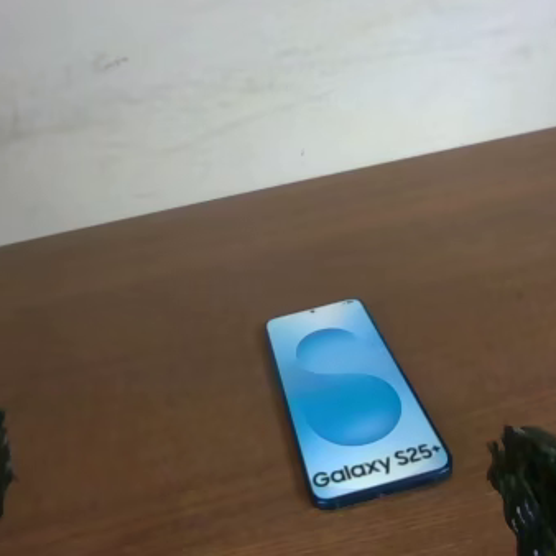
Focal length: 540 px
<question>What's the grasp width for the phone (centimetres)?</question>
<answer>roughly 7.3 cm</answer>
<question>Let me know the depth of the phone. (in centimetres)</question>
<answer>roughly 28.5 cm</answer>
